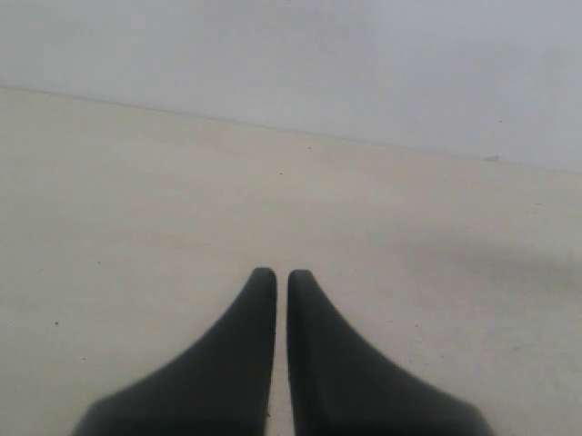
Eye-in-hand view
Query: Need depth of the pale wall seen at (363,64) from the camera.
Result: 23.8 inches
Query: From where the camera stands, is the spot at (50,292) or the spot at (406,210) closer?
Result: the spot at (50,292)
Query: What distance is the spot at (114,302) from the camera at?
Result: 13.8 inches
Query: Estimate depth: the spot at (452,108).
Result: 25.2 inches
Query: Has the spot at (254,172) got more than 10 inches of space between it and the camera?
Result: yes
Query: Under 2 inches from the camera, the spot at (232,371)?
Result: no
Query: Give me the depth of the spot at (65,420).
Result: 10.7 inches
